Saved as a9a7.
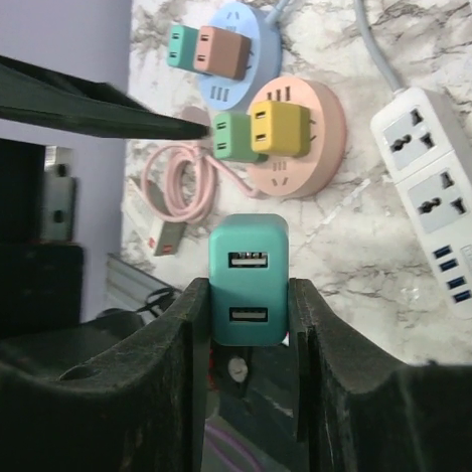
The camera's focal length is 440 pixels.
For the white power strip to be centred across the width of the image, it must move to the left.
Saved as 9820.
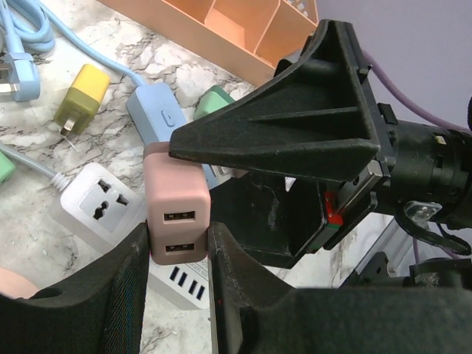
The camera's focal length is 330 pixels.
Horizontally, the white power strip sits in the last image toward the left.
